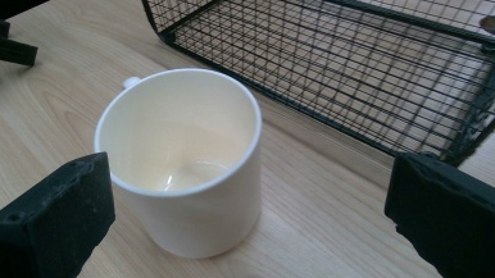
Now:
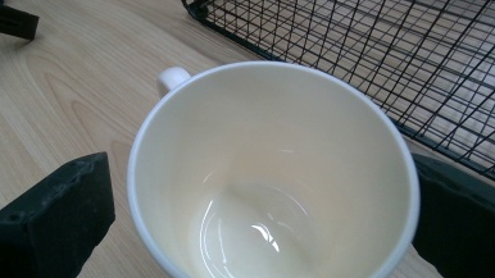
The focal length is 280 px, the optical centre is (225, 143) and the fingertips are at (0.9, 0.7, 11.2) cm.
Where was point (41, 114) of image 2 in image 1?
[41, 123]
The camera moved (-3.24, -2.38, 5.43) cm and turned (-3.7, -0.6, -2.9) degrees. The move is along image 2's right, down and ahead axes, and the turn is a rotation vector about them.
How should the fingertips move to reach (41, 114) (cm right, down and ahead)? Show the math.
In image 1: (41, 123)
Lens distortion: small
Without the rotation = (41, 123) rotated by (3.7, 0.6, 2.9) degrees = (45, 96)
Shift in y = 96 - 114 = -18 px
Pixels from centre = 96 - 143 = -47 px
Depth = (focal length * move down - pixels from centre * move ahead) / shift = (280 * (-2.38) - (-47) * 5.43) / (-18) = (-666.4 - (-255.21)) / (-18) = -411.19 / (-18) = 22.8 cm
Right of the camera = (x - centre x) * depth / focal length = (41 - 225) * 22.8 / 280 = -15.0 cm
Down from the camera = (y - centre y) * depth / focal length = (114 - 143) * 22.8 / 280 = -2.4 cm
From the fingertips = (right, down, depth) - fingertips = (-15.0, -2.4, 22.8) - (0.9, 0.7, 11.2) = (-15.9, -3.1, 11.6) cm
Between the fingers? no
